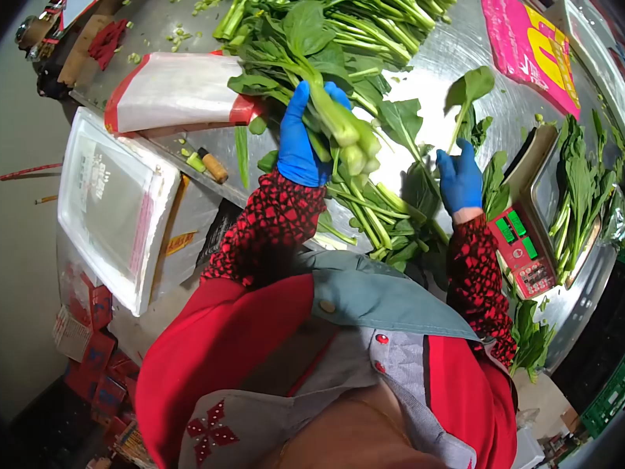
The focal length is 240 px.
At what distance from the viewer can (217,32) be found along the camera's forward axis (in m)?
0.35

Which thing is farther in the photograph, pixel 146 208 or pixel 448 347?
pixel 146 208

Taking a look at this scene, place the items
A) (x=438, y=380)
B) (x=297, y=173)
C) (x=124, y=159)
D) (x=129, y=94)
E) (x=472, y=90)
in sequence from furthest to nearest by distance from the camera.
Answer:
(x=124, y=159) > (x=129, y=94) > (x=472, y=90) > (x=297, y=173) > (x=438, y=380)

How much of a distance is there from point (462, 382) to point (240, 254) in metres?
0.29

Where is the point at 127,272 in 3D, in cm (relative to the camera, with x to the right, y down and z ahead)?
(-52.2, 10.9, 52.1)

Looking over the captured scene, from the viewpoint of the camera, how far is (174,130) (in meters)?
0.43

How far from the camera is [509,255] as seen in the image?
385mm

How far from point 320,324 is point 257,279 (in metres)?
0.13

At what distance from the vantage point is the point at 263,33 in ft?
1.03

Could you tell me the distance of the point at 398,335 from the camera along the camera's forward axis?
0.20 meters

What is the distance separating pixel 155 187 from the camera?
44.0 centimetres

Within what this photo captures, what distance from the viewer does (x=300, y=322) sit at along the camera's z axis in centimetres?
19.6

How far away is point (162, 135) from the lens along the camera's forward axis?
1.433 feet

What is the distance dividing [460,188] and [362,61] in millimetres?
301

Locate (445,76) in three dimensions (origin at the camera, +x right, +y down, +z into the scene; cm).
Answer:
(27.0, -31.8, 35.2)

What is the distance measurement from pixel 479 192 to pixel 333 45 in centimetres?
34.0

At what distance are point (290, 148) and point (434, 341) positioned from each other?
25.6 cm

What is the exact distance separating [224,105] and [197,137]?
10.2 cm

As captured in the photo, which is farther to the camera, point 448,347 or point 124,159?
point 124,159

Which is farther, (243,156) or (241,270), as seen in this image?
(243,156)

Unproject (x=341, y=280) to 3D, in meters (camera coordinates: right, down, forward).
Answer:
(0.030, 0.048, 0.249)

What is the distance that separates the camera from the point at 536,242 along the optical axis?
33.1 centimetres

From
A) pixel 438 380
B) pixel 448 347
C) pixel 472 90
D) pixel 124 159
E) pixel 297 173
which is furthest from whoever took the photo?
pixel 124 159
